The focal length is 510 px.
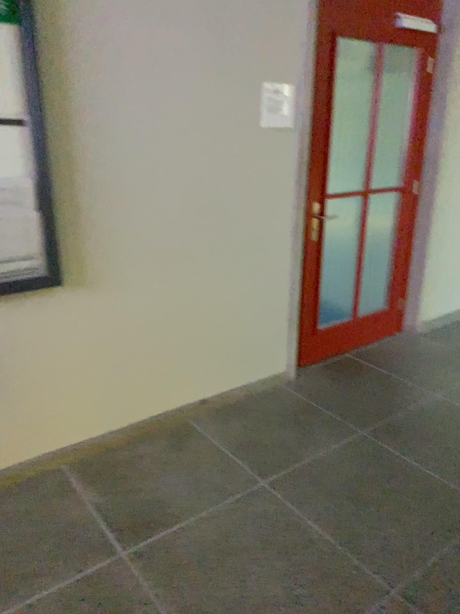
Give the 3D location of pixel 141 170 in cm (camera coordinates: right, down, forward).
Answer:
(-39, -58, 226)

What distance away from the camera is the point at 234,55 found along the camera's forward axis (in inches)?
94.2

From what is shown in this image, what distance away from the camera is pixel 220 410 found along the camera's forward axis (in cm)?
282

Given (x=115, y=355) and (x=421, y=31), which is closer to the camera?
(x=115, y=355)

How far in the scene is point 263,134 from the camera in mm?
2625

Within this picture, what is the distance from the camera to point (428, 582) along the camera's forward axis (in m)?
1.76

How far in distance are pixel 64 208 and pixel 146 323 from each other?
2.27ft

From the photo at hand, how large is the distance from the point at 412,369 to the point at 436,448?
34.2 inches

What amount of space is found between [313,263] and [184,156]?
3.95 feet

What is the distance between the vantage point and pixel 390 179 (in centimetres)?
380

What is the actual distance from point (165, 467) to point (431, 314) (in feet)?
8.05

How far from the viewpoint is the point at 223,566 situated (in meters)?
1.82

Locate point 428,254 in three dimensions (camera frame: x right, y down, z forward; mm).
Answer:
(1444, -332, 3664)

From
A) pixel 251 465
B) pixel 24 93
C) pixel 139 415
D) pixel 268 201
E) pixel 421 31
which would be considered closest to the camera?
pixel 24 93

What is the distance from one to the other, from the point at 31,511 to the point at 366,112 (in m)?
3.33

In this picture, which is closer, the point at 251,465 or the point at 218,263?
the point at 251,465

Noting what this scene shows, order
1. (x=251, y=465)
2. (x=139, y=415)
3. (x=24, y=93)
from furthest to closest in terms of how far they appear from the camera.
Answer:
(x=139, y=415) → (x=251, y=465) → (x=24, y=93)

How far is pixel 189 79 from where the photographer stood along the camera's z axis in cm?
228

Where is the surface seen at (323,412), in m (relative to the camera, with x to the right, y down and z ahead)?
(0.52, 0.62, 2.82)

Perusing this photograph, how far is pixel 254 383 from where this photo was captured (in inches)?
121

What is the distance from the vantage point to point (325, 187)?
13.1ft

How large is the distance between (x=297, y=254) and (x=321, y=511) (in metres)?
1.54
